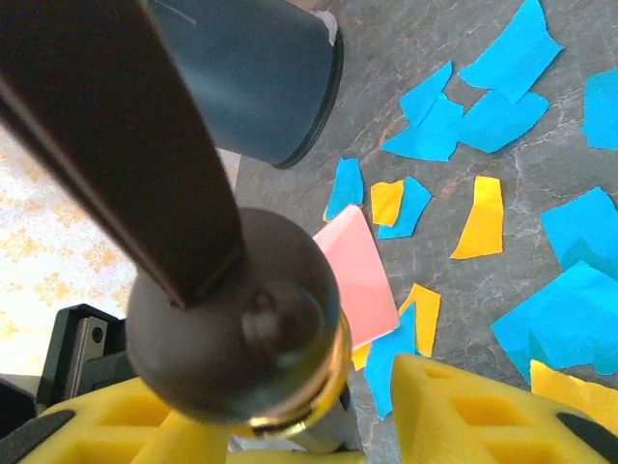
Question: Which of the pink dustpan at pixel (362,275) and the dark blue round bin at pixel (262,78) is at the front, depth-wise?
Options: the dark blue round bin | the pink dustpan
Answer: the pink dustpan

Question: What's the distance from my viewpoint to the spot at pixel (471,399)?
Options: 14.9cm | 1.5cm | 6.9cm | 3.2cm
Answer: 6.9cm

Question: am i right that the spot at pixel (587,126) is further from camera than the spot at pixel (194,30)
Options: No | Yes
Answer: No

Question: What is the depth value of the spot at pixel (329,99)?
Options: 87.5cm | 49.9cm | 153.3cm
Answer: 49.9cm

Question: The spot at pixel (449,142) — depth?
Options: 64.7cm | 32.3cm
Answer: 32.3cm

Question: Tell me the distance between the camera and the spot at pixel (548,39).
Options: 84.5cm | 14.6cm | 26.2cm | 47.1cm
Answer: 26.2cm

